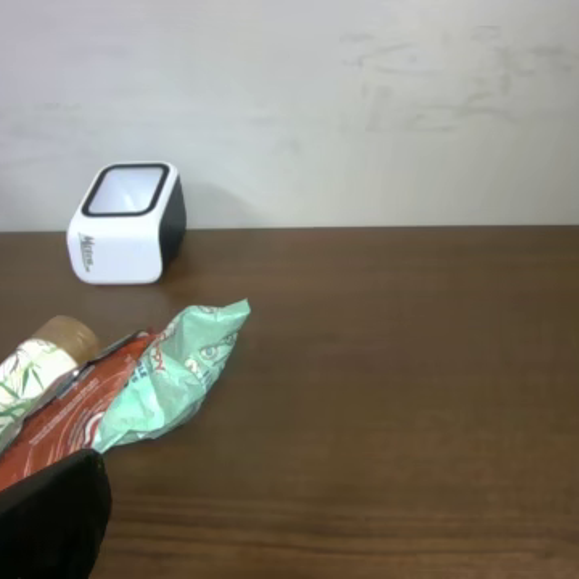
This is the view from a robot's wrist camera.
the teal packet near 180,362 distance (gripper tips):
10.2 inches
